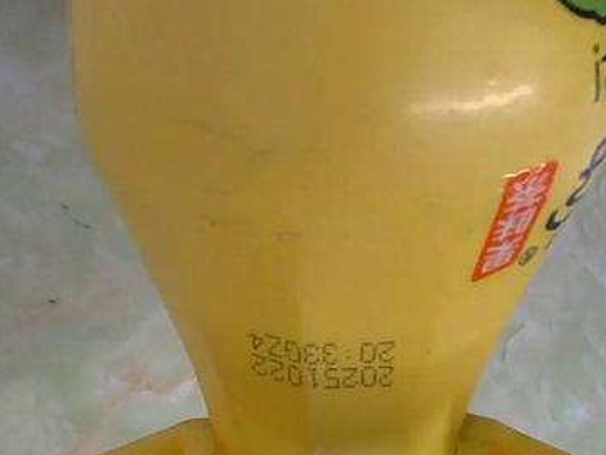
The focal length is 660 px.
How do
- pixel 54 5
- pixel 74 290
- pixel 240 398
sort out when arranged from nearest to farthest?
pixel 240 398, pixel 74 290, pixel 54 5

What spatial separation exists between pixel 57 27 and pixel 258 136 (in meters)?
0.240

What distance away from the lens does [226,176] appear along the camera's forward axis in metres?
0.058

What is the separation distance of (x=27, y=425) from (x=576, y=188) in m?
0.198

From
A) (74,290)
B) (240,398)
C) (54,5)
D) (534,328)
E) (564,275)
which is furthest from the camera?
(564,275)

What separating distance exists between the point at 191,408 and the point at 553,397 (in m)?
0.190

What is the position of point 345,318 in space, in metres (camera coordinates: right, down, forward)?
(0.004, 0.009, 0.064)

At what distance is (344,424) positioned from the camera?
72mm

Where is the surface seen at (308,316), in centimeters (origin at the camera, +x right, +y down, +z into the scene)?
(0.1, 0.9, 6.4)

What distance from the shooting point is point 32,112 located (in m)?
0.247

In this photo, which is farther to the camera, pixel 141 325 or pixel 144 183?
pixel 141 325

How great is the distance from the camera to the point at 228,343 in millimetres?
69

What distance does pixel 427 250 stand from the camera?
2.35 inches

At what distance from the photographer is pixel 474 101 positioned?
5.3 cm

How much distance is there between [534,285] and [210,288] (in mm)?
317

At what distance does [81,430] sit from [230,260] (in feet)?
0.590

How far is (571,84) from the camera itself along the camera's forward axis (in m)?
0.055

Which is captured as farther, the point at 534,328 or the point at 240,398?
the point at 534,328

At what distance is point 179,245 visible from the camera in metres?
0.065

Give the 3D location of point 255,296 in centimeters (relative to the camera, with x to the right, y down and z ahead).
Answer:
(-0.5, 0.7, 6.4)

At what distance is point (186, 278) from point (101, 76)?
21mm

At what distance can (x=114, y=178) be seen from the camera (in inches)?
2.60

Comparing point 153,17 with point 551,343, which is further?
point 551,343
